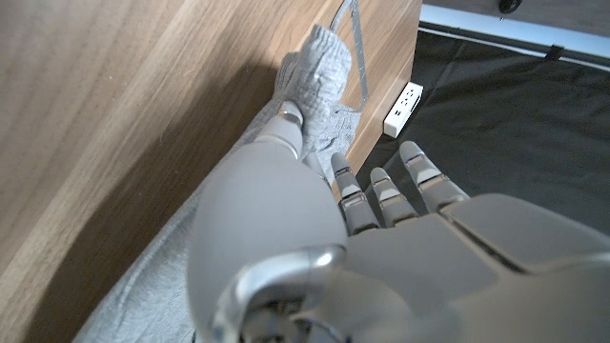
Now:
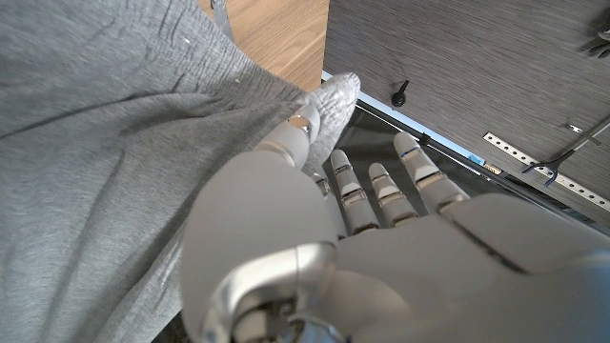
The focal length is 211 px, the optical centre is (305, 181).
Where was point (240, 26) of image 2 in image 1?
[364, 19]
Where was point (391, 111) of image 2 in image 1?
[498, 24]
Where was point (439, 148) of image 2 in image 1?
[578, 57]
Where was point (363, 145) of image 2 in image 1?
[465, 80]
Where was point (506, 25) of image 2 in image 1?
out of view
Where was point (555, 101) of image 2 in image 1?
out of view
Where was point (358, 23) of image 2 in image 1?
out of view
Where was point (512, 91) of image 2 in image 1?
out of view
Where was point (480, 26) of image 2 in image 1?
out of view
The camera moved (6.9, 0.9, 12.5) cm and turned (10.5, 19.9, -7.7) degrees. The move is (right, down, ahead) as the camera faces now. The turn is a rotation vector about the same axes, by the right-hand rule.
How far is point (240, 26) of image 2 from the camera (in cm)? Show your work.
Match in image 1: (364, 19)
Lens distortion: small, but non-square pixels can throw off triangulation
Estimated depth ≈ 24.4 cm
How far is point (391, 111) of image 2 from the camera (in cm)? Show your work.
Match in image 1: (498, 24)
Lens distortion: small, but non-square pixels can throw off triangulation
Estimated depth ≈ 136.0 cm
